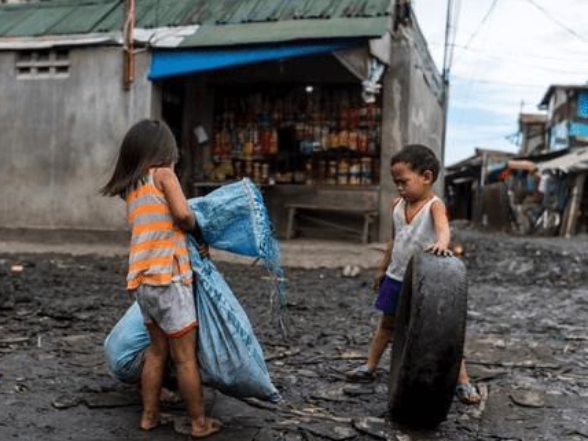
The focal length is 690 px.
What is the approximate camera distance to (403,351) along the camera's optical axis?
3206 millimetres

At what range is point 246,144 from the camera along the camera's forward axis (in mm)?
11911

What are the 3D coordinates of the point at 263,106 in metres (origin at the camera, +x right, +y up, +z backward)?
(-0.54, 1.97, -11.83)

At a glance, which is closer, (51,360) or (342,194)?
(51,360)

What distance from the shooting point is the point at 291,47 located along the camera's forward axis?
29.9ft

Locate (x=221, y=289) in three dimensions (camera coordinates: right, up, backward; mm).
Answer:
(-328, -311, -3117)

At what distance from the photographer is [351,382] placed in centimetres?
405

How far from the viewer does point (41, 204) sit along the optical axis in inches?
417

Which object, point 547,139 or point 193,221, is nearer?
point 193,221

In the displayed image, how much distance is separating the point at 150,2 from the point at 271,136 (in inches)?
120

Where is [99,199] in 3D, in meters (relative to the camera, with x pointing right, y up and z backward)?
(-2.95, 0.31, -10.28)

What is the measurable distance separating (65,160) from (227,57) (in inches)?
121

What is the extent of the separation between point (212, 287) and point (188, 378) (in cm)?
40

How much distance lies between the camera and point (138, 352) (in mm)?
3325

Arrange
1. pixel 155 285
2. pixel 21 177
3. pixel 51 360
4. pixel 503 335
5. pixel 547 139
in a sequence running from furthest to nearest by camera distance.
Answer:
pixel 547 139 → pixel 21 177 → pixel 503 335 → pixel 51 360 → pixel 155 285

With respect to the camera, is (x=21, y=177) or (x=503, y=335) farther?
(x=21, y=177)

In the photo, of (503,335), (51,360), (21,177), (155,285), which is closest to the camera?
(155,285)

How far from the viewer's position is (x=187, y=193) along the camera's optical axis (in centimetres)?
1193

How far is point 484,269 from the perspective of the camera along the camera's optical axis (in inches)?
418

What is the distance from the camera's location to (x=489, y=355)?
193 inches

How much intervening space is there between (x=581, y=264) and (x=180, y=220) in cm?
978

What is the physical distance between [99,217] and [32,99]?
2206 mm

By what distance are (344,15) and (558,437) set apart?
7408mm
